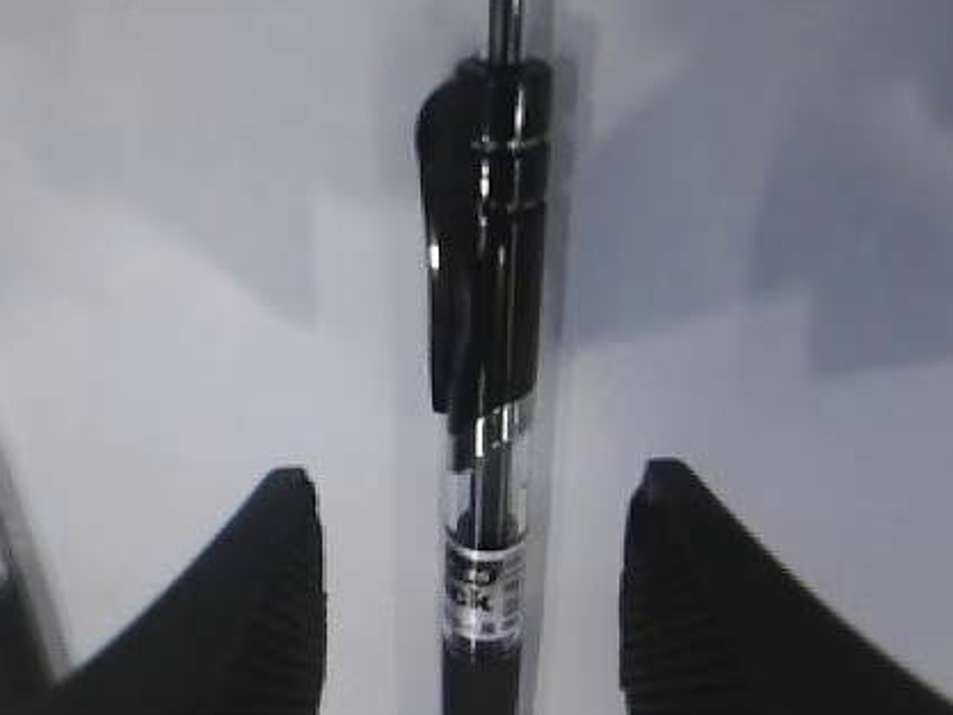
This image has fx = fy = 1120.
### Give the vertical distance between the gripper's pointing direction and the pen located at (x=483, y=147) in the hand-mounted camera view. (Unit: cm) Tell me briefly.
I'd say 3cm up.

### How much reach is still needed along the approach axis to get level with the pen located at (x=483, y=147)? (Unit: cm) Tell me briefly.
Around 2cm forward.

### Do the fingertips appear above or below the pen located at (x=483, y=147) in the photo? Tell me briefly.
The fingertips appear below the pen located at (x=483, y=147) in the photo.

